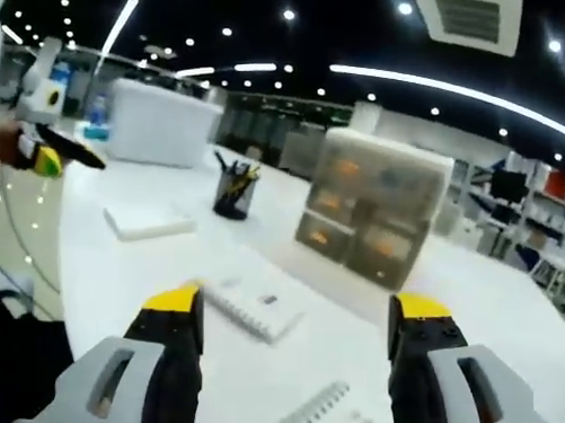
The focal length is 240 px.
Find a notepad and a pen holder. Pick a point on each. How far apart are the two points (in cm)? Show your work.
Notepad: pixel (133, 221), depth ≈ 29.0 cm
Pen holder: pixel (234, 195), depth ≈ 47.6 cm
Difference across the image ≈ 11.6 cm
Depth difference = 47.6 - 29.0 = 18.6 cm
Straight-line distance = sqrt(difference across the image^2 + depth difference^2) = sqrt(11.6^2 + 18.6^2) = 21.9 cm
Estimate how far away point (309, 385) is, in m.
0.150
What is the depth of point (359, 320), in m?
0.262
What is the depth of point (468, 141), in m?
4.240
